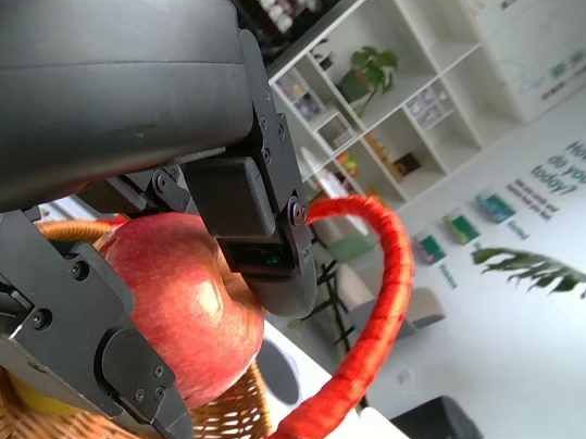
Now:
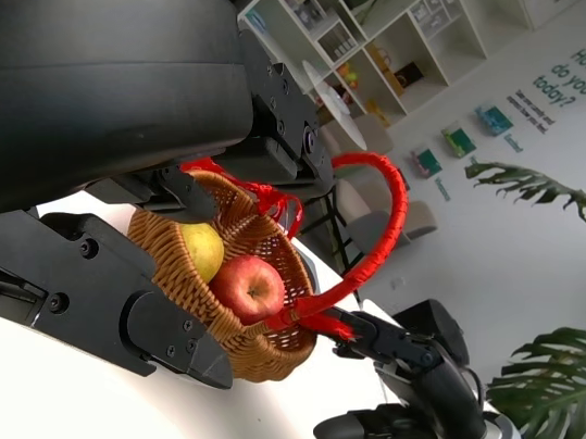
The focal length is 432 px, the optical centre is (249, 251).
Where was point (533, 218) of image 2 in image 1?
[549, 309]
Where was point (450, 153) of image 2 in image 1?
[454, 240]
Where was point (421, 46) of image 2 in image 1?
[417, 137]
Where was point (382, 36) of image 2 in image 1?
[379, 128]
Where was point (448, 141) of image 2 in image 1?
[450, 228]
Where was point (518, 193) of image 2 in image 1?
[530, 281]
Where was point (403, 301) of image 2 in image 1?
[413, 398]
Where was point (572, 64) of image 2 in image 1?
[567, 155]
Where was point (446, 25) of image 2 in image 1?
[440, 119]
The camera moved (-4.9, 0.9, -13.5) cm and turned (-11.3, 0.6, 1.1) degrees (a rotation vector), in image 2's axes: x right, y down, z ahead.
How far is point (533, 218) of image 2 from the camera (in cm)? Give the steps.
In image 1: (549, 309)
Lens distortion: small
With the camera's turn undone = (549, 309) rotated by (11.3, -0.6, -1.1) degrees = (541, 218)
Disparity in x = 541 − 533 = 8 px, too small to triangulate
Estimated depth ≈ 264.7 cm
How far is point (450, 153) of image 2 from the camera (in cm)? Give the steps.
In image 1: (454, 240)
Lens distortion: small
With the camera's turn undone = (454, 240) rotated by (11.3, -0.6, -1.1) degrees = (453, 149)
Disparity in y = 149 − 153 = -4 px, too small to triangulate
Estimated depth ≈ 328.6 cm
